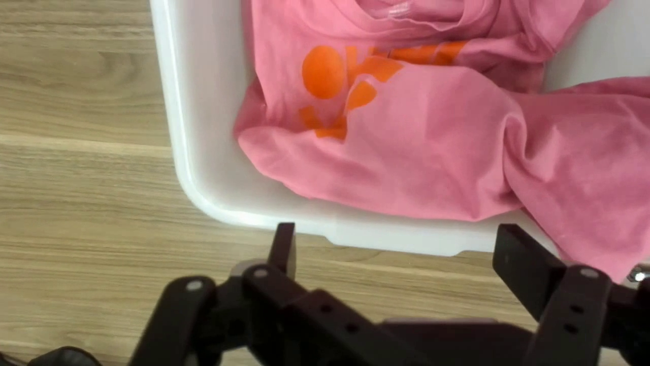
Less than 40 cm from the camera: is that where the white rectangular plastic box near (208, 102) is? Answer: Yep.
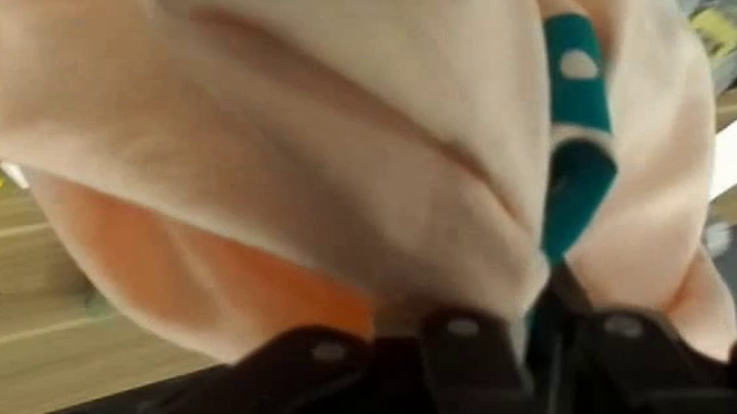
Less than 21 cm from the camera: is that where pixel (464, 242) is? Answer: Yep.
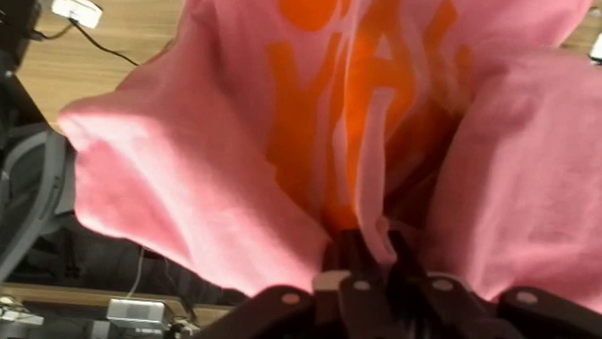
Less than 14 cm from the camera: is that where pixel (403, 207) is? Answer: Nope.
